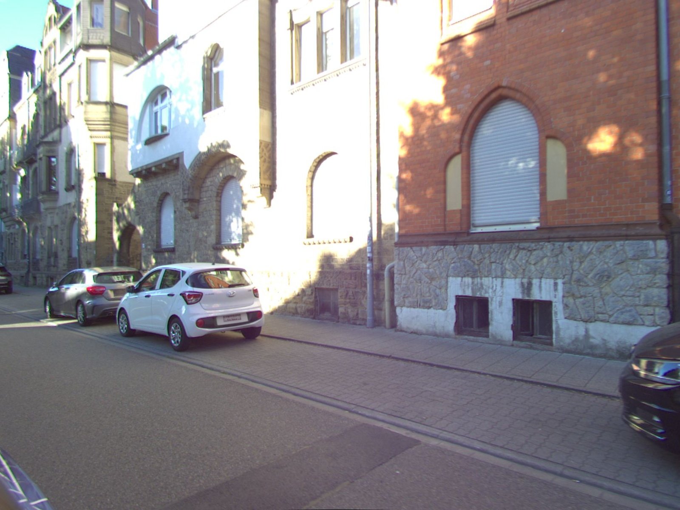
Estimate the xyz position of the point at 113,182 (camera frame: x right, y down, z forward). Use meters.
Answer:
(-11.25, -3.52, 21.04)

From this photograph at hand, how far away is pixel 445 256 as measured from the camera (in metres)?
7.70

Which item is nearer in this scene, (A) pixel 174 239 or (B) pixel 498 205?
(B) pixel 498 205

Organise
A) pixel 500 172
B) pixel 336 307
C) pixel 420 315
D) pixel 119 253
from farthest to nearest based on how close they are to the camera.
pixel 119 253
pixel 336 307
pixel 420 315
pixel 500 172

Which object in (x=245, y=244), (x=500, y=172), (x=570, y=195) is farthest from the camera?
(x=245, y=244)

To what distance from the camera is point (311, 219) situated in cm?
1071

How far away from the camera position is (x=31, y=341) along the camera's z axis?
874 centimetres

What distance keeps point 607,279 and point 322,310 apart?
6.18 metres

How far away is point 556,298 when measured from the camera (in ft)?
21.2

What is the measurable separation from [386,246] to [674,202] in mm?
4809

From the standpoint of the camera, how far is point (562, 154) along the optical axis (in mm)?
6508

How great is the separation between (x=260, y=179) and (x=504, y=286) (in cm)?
685

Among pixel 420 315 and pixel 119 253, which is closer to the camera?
pixel 420 315

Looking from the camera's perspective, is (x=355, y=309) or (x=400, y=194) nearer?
(x=400, y=194)

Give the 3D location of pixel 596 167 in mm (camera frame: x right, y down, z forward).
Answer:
(3725, -1230, 6148)

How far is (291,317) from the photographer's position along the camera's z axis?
35.5 ft

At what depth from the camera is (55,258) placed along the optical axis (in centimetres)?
2496

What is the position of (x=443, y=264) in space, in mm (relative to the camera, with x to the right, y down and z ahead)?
(1875, 171, 7714)

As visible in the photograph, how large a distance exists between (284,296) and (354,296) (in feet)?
7.68

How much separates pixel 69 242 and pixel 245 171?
16464 millimetres

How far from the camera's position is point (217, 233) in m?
13.4

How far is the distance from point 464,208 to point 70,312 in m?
10.2

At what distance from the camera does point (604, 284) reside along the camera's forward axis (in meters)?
6.02
